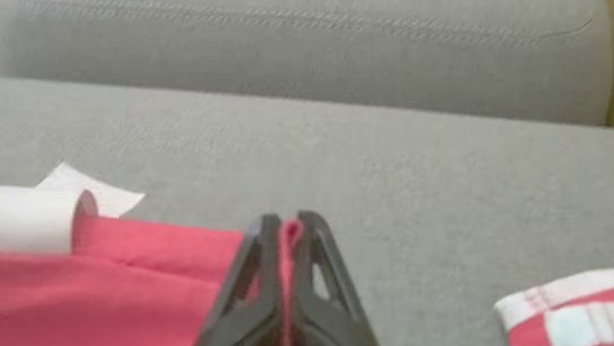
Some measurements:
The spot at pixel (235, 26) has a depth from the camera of 45.3cm.
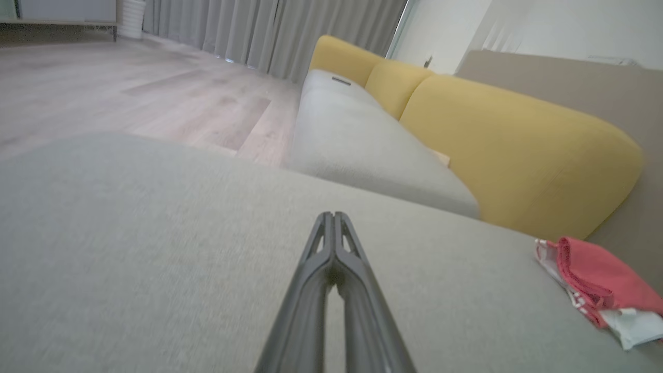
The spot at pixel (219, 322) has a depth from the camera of 18.3cm.
